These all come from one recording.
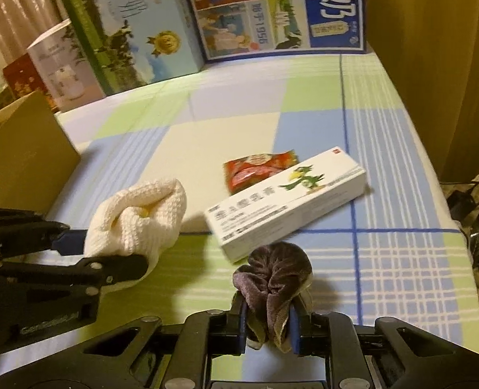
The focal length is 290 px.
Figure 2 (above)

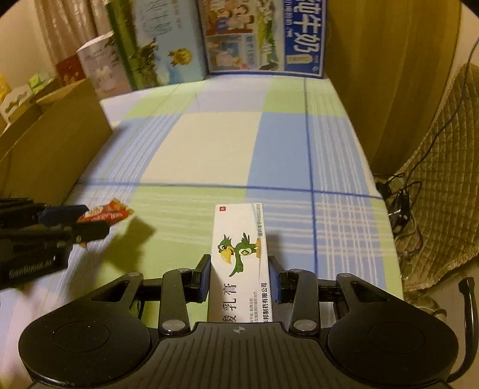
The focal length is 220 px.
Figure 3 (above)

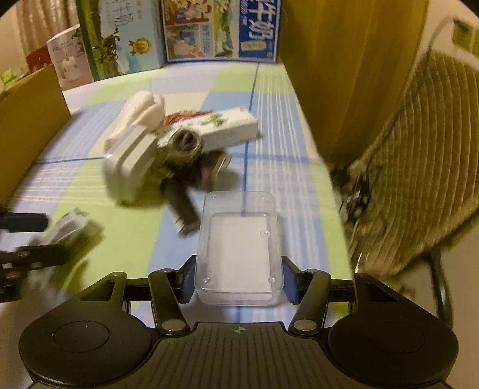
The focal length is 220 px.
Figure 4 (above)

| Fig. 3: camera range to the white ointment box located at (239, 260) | 13.1cm |
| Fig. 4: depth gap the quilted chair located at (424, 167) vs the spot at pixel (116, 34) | 7.6cm |
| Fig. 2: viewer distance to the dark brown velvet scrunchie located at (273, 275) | 13.3cm |
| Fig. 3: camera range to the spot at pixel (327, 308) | 15.2cm |
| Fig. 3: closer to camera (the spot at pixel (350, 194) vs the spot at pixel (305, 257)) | the spot at pixel (305, 257) |
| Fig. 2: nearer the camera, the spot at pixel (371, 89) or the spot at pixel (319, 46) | the spot at pixel (371, 89) |
